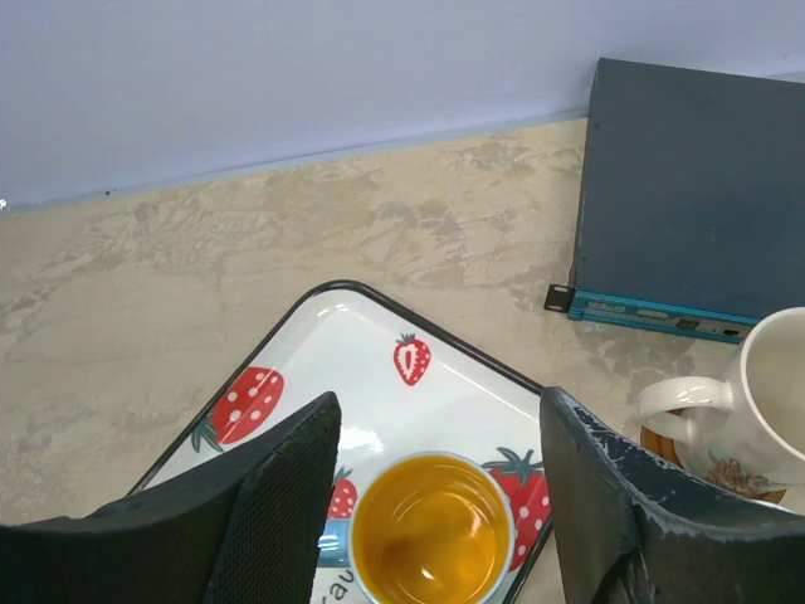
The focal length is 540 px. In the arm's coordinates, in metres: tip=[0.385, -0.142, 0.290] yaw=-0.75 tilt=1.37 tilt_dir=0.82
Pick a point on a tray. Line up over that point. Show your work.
Tray: at (429, 395)
Spot straight below the gripper: (458, 538)
Gap right in the picture ≈ -0.025 m
Gap up in the picture ≈ 0.106 m
Picture right, in the arm's axes = (cos(yaw), sin(yaw)) = (cos(-0.75), sin(-0.75)) = (0.732, -0.682)
Picture up, in the arm's axes = (-sin(yaw), cos(yaw)) = (0.682, 0.732)
Move = gap right × picture right + gap up × picture up = -0.025 × (0.732, -0.682) + 0.106 × (0.682, 0.732) = (0.054, 0.095) m
Target = tip + move = (0.385, -0.142) + (0.054, 0.095) = (0.439, -0.047) m
Distance to move = √(0.054² + 0.095²) = 0.109 m
Already lined up (within 0.02 m)? 0.109 ≥ 0.02, so no
